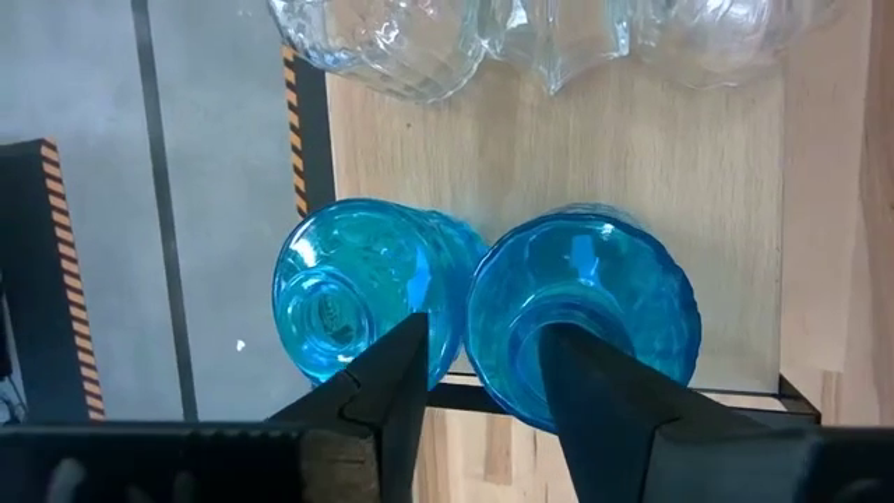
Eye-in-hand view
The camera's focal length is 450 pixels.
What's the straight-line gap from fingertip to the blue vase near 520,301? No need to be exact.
1cm

